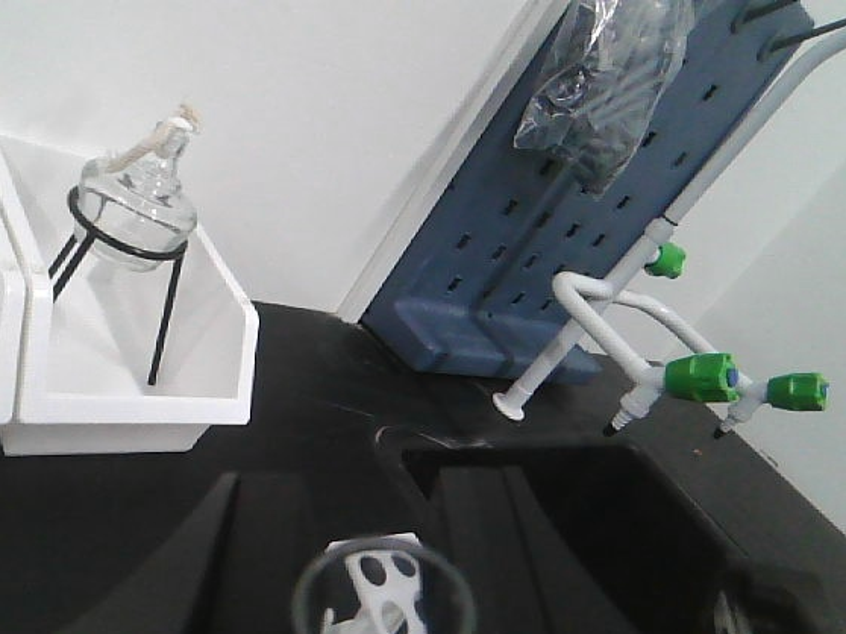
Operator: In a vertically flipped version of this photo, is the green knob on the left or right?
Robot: right
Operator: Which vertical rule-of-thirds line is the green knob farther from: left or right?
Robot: left
